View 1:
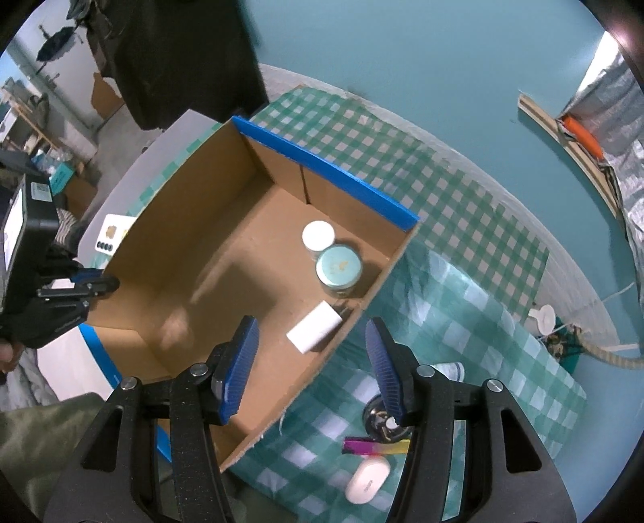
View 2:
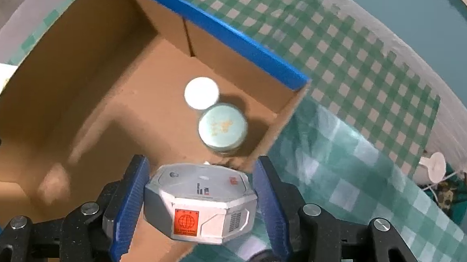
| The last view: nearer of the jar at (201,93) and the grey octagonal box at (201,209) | the grey octagonal box |
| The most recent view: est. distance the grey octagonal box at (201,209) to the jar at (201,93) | 14 cm |
